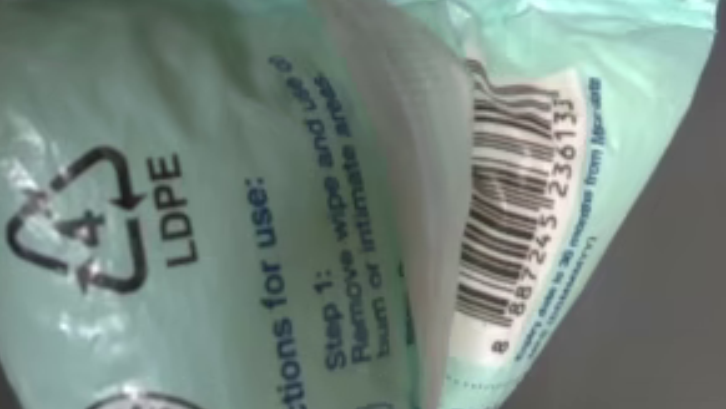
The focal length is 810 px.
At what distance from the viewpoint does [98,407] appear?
6.8 cm

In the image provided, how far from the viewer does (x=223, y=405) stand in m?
0.07

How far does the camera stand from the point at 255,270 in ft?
0.23

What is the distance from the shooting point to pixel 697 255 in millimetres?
136

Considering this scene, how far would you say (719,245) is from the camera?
13.6cm

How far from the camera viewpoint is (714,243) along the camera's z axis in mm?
136

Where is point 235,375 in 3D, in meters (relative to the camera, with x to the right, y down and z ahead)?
(-0.011, 0.015, 0.069)

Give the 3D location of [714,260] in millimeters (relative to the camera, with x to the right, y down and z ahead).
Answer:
(58, 10, 137)

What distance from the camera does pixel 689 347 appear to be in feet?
0.46

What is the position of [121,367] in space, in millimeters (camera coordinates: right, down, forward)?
(-21, 14, 68)

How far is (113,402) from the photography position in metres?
0.07

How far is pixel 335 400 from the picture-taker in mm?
73
